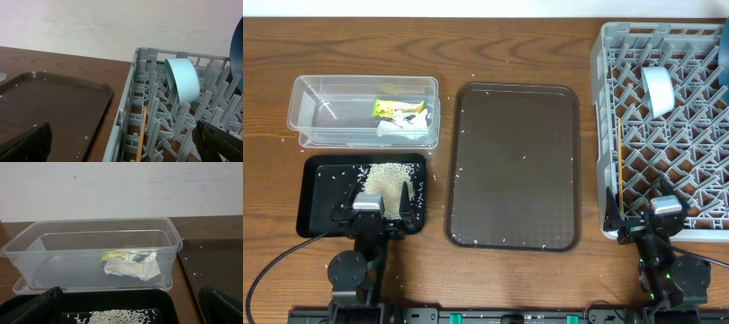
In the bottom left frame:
whats the distance gripper tips -> the paper at (133, 267)
Give it in cm. Digits only. 18.0
Are the gripper fingertips closer than 30 cm to the wrapper at (112, 258)? Yes or no? yes
Give the end-effector-frame move to the rice at (116, 316), all three parts. Give it in cm. left 2.5, down 15.4, forward 9.9
